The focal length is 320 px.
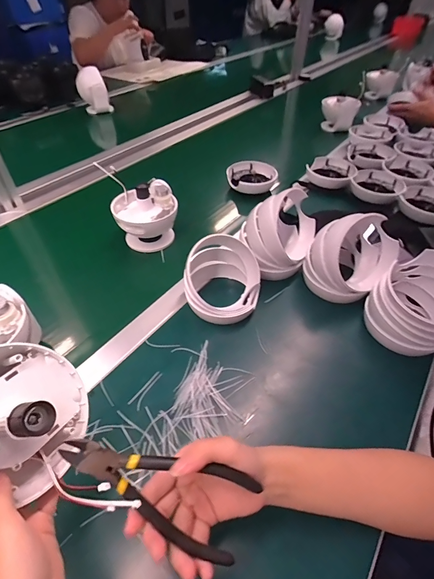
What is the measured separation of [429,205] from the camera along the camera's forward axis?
72.2 cm

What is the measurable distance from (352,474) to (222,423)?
0.482 ft

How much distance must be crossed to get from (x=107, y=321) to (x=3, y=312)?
27.09 inches

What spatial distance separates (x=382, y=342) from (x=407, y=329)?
0.05 meters

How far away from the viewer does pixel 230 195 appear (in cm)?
76.9

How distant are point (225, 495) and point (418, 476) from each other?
0.615 ft

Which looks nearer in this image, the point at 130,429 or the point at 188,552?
the point at 188,552

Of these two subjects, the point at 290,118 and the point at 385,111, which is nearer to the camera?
the point at 385,111

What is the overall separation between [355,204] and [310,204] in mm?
105

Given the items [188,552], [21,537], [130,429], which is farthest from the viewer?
[130,429]

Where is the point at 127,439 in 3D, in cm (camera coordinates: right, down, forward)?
(-10.3, 17.2, 37.0)

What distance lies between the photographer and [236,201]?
0.77m

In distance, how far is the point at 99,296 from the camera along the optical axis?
1032 mm

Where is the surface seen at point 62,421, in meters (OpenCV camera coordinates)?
(-0.134, 0.115, 0.280)

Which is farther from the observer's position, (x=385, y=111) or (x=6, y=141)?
(x=6, y=141)

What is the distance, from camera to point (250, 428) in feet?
1.26

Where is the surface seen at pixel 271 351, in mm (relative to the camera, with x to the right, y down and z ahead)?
(78, 88, 460)

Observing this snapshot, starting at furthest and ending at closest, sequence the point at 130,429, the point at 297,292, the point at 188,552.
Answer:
the point at 297,292
the point at 130,429
the point at 188,552

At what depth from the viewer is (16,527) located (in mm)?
204

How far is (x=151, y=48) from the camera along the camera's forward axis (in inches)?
67.68

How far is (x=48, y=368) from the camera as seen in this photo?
0.28m

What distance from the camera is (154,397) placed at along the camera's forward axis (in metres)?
0.41

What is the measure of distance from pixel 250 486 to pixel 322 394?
0.710 feet
